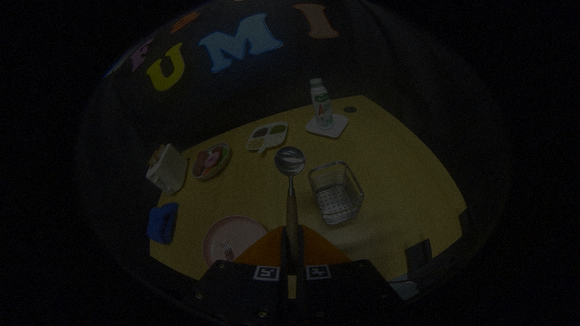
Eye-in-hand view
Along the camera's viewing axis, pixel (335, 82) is 58cm out.
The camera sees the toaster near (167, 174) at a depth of 43cm.
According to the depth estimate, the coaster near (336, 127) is 47cm from the camera.
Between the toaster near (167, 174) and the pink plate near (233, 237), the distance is 41cm.
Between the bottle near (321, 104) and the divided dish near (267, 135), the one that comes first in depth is the bottle.
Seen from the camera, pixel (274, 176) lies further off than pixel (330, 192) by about 10cm.
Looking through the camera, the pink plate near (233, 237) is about 29cm away.
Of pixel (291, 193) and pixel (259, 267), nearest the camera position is pixel (259, 267).
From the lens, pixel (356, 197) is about 26cm away.
